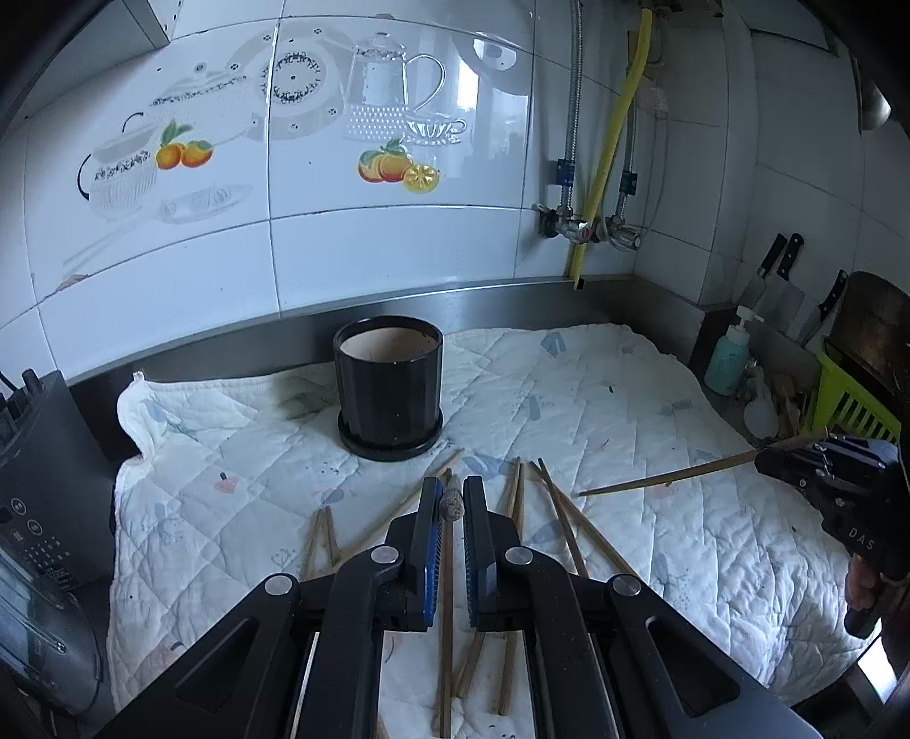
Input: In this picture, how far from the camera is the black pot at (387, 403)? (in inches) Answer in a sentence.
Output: The black pot at (387, 403) lies at roughly 12.1 inches from the camera.
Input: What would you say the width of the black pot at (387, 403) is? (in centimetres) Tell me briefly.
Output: The black pot at (387, 403) measures 9.6 centimetres across.
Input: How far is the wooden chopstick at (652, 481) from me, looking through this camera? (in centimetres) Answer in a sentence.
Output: The camera sees the wooden chopstick at (652, 481) at a depth of 32.2 centimetres.
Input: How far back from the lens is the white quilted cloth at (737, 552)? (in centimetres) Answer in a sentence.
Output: Seen from the camera, the white quilted cloth at (737, 552) lies at a depth of 23.6 centimetres.
